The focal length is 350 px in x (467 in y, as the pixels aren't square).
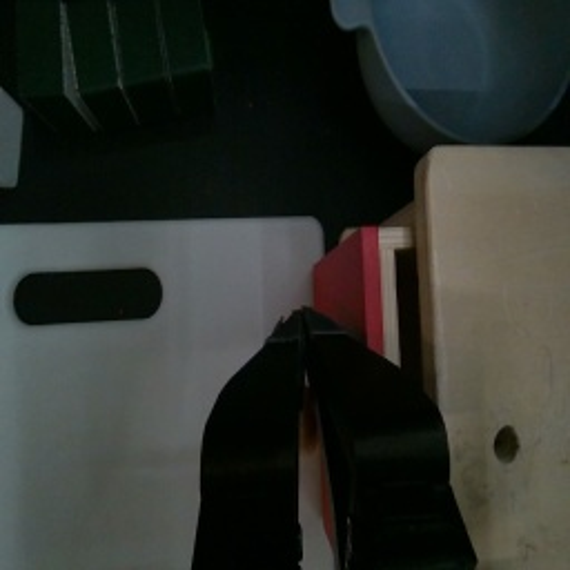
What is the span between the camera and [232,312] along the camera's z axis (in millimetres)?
212

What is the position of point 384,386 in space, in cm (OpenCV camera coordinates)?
(2.4, 1.8, 8.3)

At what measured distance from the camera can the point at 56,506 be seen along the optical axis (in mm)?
195

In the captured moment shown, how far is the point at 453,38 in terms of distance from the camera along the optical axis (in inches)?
9.35

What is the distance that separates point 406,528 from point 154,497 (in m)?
0.177

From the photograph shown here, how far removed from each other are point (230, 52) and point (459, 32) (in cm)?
15.6

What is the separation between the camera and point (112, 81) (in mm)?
173

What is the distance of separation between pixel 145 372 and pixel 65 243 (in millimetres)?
74

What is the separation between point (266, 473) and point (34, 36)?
0.639ft

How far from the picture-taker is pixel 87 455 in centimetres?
19.8

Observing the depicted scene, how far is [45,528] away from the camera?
0.633 ft

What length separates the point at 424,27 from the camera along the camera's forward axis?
0.236 m

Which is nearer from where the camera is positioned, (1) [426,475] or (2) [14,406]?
(1) [426,475]

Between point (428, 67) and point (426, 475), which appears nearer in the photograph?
point (426, 475)

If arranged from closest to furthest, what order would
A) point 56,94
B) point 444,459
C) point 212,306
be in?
1. point 444,459
2. point 56,94
3. point 212,306

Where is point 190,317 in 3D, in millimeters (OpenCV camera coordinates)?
(-56, 14, 211)

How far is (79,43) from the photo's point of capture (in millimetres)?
173

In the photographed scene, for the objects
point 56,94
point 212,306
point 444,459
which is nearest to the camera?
point 444,459

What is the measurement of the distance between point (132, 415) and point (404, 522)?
0.582 feet

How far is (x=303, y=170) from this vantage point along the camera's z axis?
0.737ft

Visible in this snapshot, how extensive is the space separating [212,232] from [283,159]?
0.058 meters

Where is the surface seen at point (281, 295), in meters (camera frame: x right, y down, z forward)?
(0.000, 0.004, 0.215)
